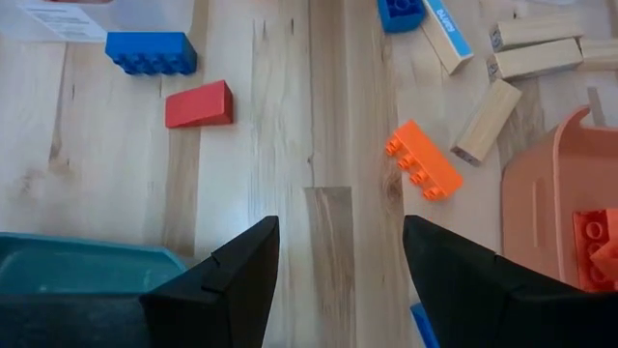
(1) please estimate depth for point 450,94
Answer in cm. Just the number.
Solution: 28.5
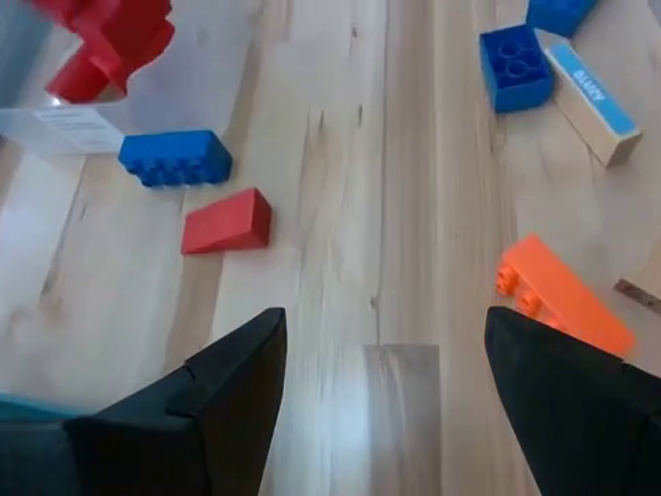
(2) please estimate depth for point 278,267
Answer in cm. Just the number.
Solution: 27.1
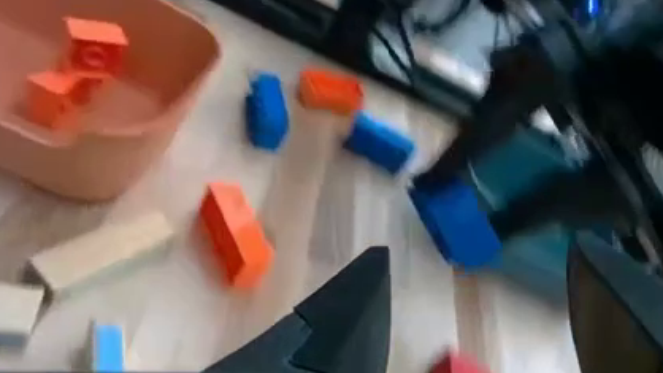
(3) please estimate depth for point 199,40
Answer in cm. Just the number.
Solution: 38.8
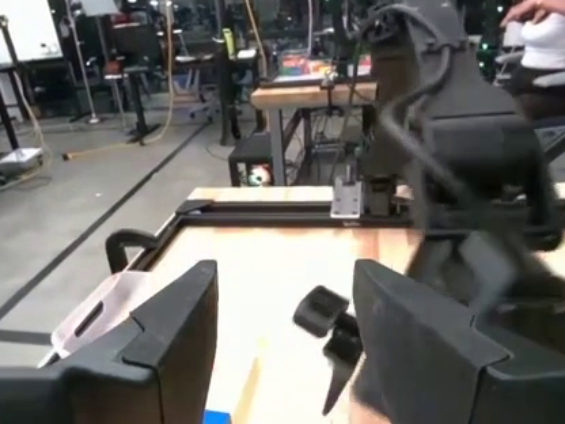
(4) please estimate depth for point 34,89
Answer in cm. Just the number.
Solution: 510.1
